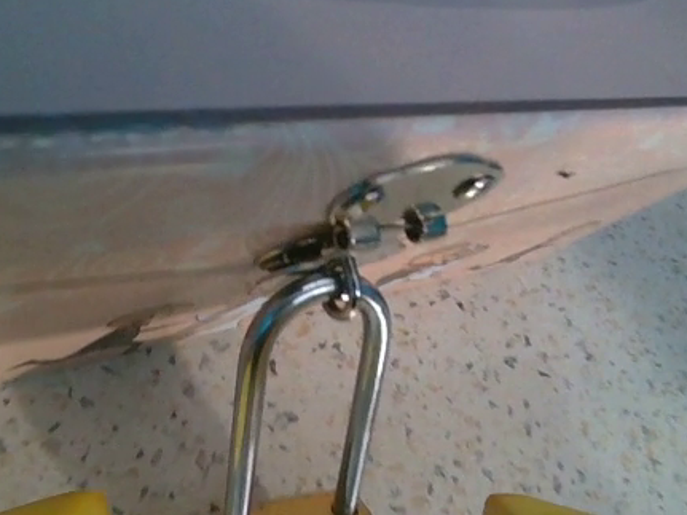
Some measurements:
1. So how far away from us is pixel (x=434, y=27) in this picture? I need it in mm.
That's 65 millimetres.
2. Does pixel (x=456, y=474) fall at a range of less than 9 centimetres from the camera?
no
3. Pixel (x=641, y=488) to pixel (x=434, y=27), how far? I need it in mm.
They're about 164 millimetres apart.
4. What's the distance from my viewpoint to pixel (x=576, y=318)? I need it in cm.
Roughly 19.3 centimetres.
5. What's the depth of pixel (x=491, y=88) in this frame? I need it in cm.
It's roughly 6.6 centimetres from the lens.
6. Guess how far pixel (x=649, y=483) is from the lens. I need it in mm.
Roughly 183 millimetres.
